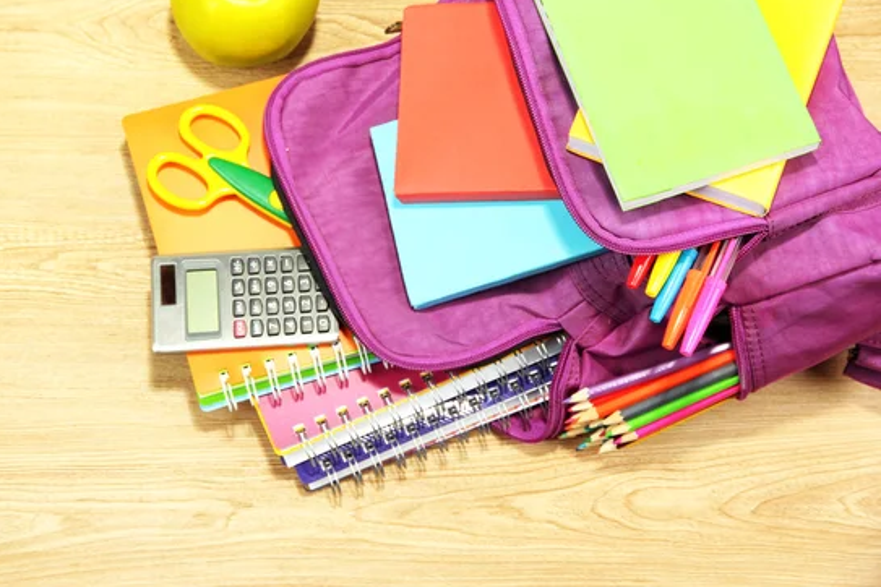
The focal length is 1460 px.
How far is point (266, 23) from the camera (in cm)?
101.0
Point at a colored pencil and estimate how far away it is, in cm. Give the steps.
Pixel: (644, 375)
Edges: (565, 401), (729, 346)
Size in the image = √((729 - 565)² + (401 - 346)²) = 173 px
True size ≈ 11.4 cm
Depth = focal length × true size / size in the image = 1460 × 11.4 / 173 = 96.2 cm
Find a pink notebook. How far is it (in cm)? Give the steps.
Pixel: (338, 402)
Edges: (263, 425), (448, 373)
Size in the image = √((448 - 263)² + (425 - 373)²) = 192 px
True size ≈ 13.0 cm
Depth = focal length × true size / size in the image = 1460 × 13.0 / 192 = 98.9 cm
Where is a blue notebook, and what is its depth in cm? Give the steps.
Pixel: (472, 237)
Edges: (390, 219), (601, 252)
Size in the image = √((601 - 390)² + (252 - 219)²) = 214 px
True size ≈ 13.9 cm
Depth = focal length × true size / size in the image = 1460 × 13.9 / 214 = 94.8 cm
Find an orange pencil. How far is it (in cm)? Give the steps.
Pixel: (653, 388)
Edges: (567, 424), (734, 354)
Size in the image = √((734 - 567)² + (424 - 354)²) = 181 px
True size ≈ 12.0 cm
Depth = focal length × true size / size in the image = 1460 × 12.0 / 181 = 96.8 cm
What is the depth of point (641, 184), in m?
0.869
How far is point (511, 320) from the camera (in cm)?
96.8
